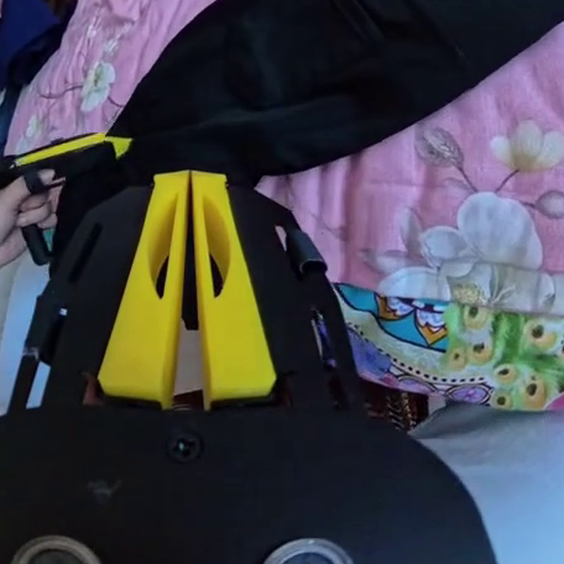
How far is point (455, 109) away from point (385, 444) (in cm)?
21.5

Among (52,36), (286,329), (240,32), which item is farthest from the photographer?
(52,36)

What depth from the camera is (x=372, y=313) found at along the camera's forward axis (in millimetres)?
263

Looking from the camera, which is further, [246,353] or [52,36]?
[52,36]

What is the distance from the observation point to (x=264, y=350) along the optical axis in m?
0.073

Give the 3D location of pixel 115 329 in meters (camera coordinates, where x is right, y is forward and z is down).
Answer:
(-0.034, 0.069, 0.012)

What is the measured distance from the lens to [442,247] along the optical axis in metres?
0.218

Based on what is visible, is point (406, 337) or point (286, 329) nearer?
point (286, 329)

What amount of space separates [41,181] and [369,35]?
300 millimetres

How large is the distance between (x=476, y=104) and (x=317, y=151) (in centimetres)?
11.5

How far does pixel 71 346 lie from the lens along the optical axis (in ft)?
0.208

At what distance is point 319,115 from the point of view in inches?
9.05

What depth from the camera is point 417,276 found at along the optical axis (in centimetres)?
23.2

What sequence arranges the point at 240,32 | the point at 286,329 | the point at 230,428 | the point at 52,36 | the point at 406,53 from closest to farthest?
the point at 230,428
the point at 286,329
the point at 406,53
the point at 240,32
the point at 52,36

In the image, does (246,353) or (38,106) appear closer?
(246,353)

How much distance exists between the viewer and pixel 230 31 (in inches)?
10.05

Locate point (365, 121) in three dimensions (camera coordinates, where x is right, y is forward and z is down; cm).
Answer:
(6.1, 22.0, -10.4)

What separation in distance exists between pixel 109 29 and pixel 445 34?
0.506 m

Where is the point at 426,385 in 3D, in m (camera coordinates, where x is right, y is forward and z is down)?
(0.113, 0.269, 0.084)

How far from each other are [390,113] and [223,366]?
0.208 meters

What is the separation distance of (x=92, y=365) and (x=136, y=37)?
1.574ft

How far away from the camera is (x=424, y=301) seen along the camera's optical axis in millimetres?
240

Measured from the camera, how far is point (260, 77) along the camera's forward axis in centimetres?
24.9
